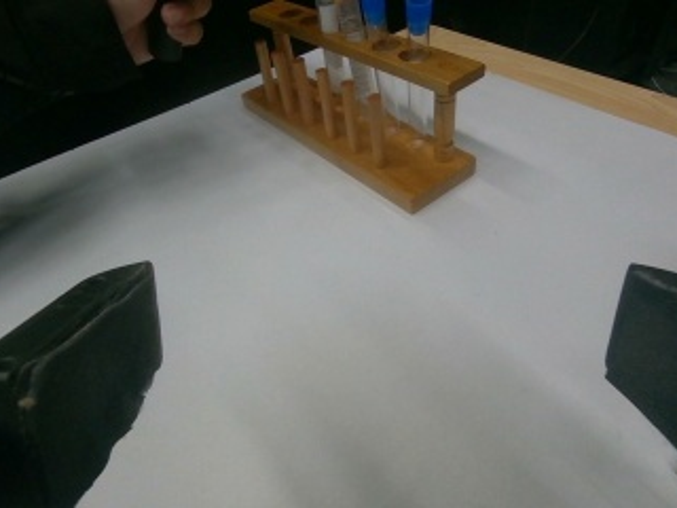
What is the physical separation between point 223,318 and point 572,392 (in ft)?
0.64

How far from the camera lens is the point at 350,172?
0.36 metres

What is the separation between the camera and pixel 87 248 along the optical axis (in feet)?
1.12

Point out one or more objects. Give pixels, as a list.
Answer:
- rack (364, 117)

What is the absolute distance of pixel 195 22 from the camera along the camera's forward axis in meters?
0.34

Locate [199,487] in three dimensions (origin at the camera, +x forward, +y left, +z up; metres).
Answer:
(0.212, 0.064, -0.108)

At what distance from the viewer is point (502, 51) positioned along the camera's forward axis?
0.54m

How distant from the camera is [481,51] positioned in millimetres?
546

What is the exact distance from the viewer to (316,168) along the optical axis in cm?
38.1

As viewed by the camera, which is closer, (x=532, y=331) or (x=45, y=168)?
(x=532, y=331)

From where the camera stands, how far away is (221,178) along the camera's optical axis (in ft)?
1.27

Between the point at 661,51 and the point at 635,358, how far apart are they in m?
1.73

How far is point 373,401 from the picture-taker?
233mm

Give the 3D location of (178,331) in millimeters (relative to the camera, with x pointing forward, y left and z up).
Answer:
(277, 97, -47)

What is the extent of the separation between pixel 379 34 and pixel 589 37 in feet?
4.34

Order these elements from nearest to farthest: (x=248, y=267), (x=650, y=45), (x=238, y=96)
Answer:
(x=248, y=267) → (x=238, y=96) → (x=650, y=45)

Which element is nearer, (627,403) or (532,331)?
(627,403)

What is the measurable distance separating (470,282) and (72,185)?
350 millimetres
